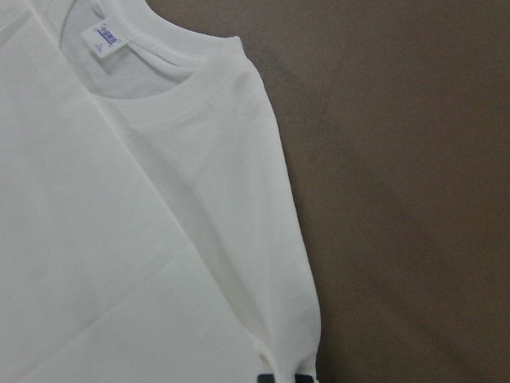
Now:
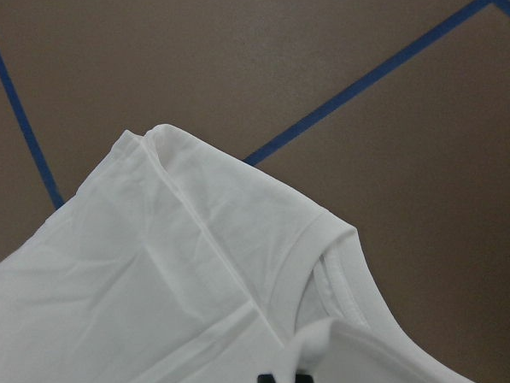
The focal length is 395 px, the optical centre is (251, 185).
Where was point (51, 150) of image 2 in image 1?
out of view
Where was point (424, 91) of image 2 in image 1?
out of view
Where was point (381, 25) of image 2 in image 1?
out of view
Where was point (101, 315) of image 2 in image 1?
out of view
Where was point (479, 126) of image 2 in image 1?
out of view
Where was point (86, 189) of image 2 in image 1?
out of view
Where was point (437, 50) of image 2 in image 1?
out of view
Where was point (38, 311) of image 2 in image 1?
out of view
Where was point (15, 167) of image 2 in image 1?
out of view
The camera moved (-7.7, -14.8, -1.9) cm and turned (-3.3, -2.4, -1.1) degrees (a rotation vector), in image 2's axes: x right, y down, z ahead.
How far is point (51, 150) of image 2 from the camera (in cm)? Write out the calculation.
In image 1: out of view, so can't triangulate
Estimated depth ≈ 36.9 cm
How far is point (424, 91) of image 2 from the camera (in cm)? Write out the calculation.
In image 1: out of view, so can't triangulate
Estimated depth ≈ 30.1 cm
